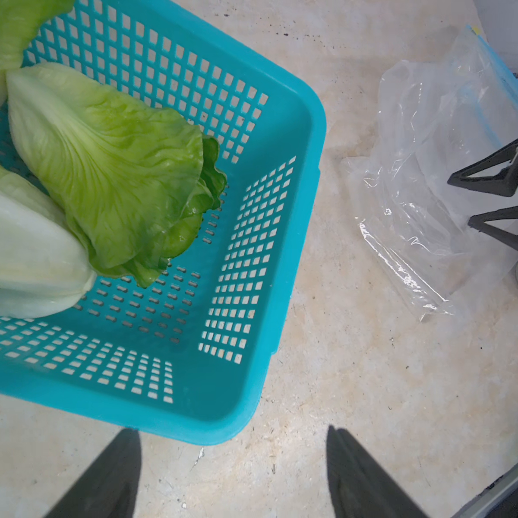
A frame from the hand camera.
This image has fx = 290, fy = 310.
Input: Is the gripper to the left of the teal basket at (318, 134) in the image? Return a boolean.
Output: true
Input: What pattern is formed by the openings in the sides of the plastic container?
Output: The openings form a grid of small, roughly rectangular holes in neat rows.
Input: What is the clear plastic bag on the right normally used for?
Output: It is normally used for storing food or other small items.
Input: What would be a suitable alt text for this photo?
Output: Leafy green vegetables sit in a teal plastic basket beside a clear plastic bag, with black gripper tips at the edges.
